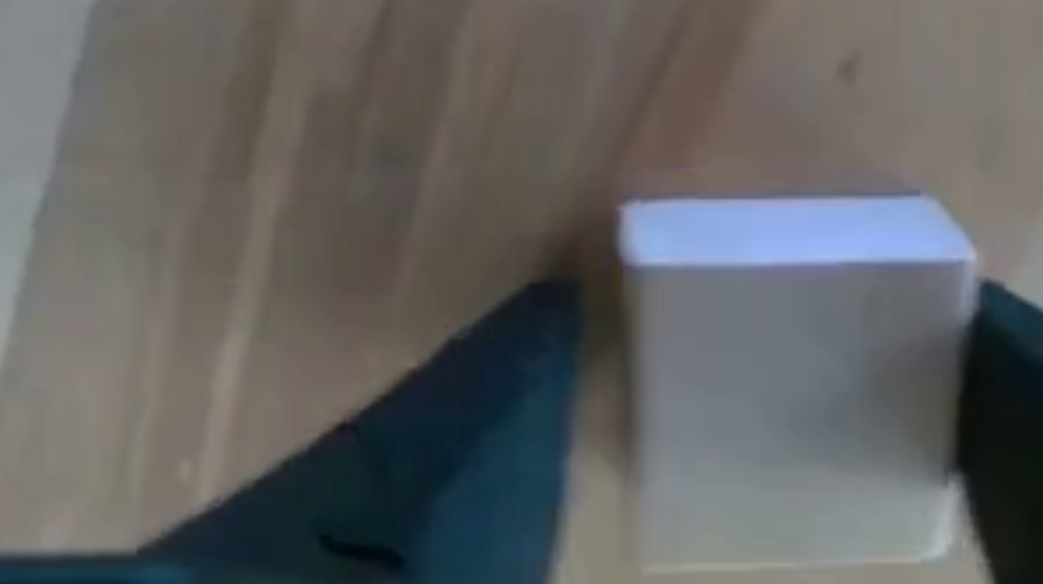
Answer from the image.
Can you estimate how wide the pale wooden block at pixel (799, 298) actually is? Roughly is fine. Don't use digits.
Three centimetres
